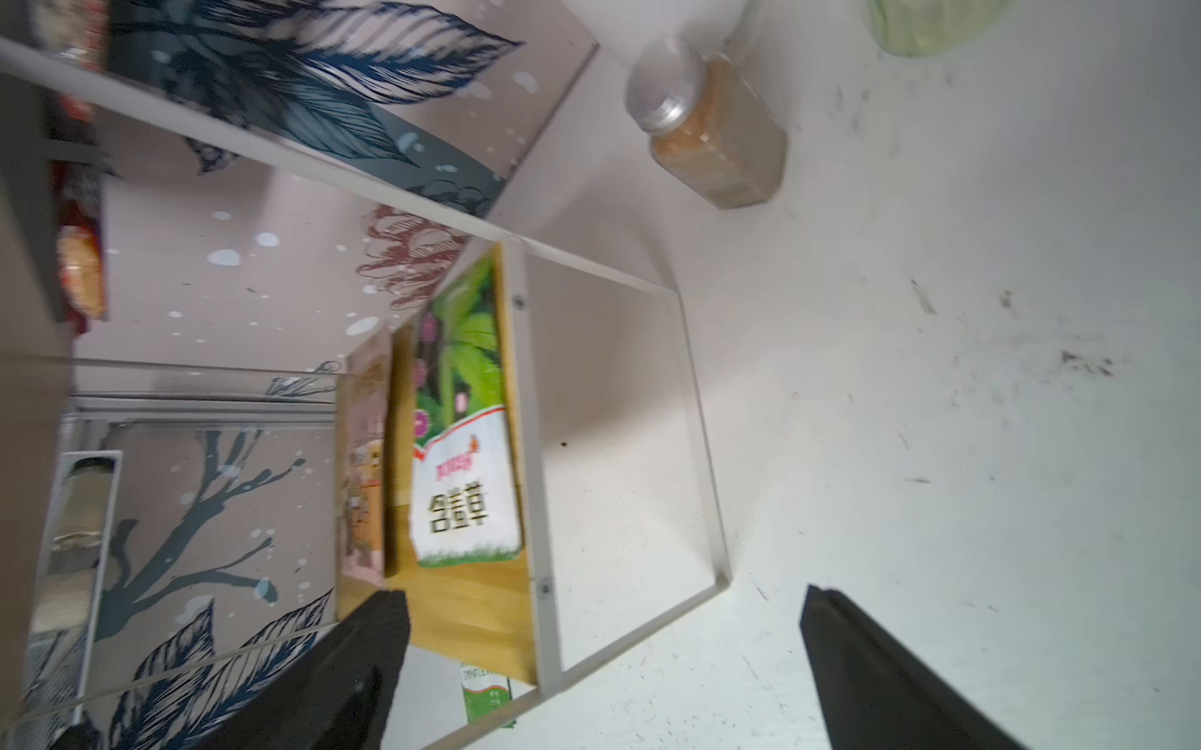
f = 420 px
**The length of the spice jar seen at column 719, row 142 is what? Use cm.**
11.7

